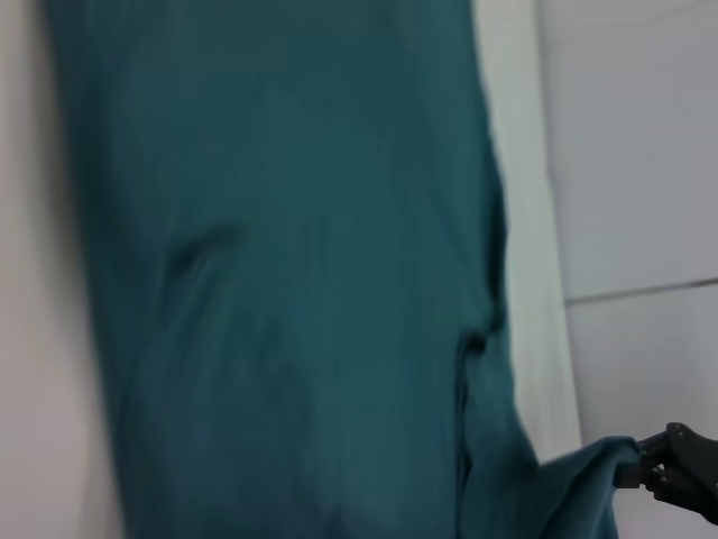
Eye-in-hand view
- closer to viewer the spot at x=599, y=208 vs the spot at x=473, y=309: The spot at x=473, y=309
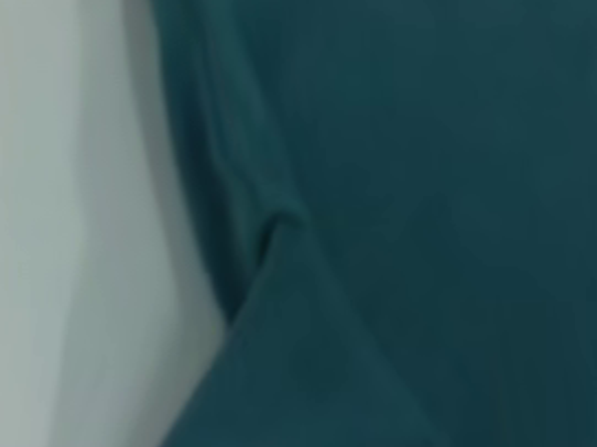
- closer to viewer the spot at x=47, y=412 vs the spot at x=525, y=434: The spot at x=47, y=412
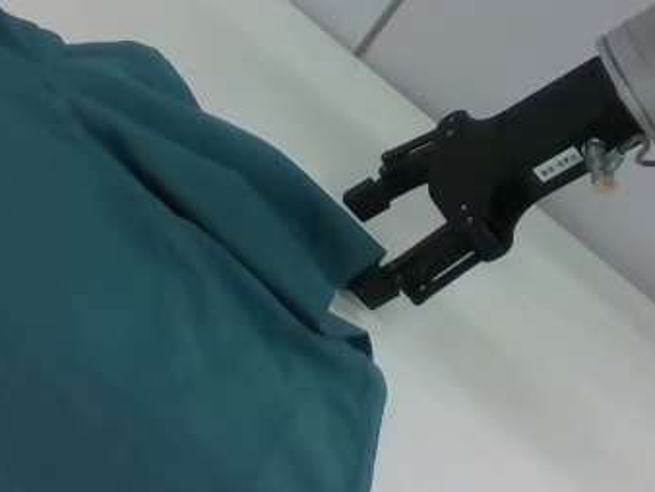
- closer to viewer the spot at x=103, y=157 vs the spot at x=297, y=136: The spot at x=103, y=157
